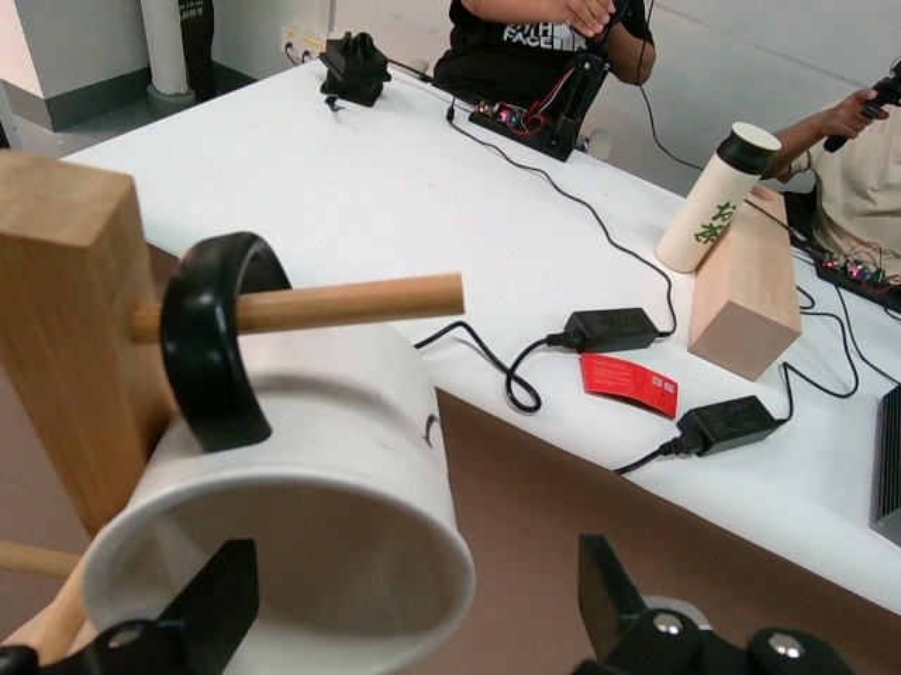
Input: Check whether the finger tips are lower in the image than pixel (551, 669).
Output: No.
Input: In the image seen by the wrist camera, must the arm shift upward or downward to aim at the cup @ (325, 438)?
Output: Up.
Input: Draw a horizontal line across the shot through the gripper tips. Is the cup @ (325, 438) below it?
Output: No.
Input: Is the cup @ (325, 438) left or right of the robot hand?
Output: Left.
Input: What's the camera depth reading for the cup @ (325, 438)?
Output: 12.7 centimeters.
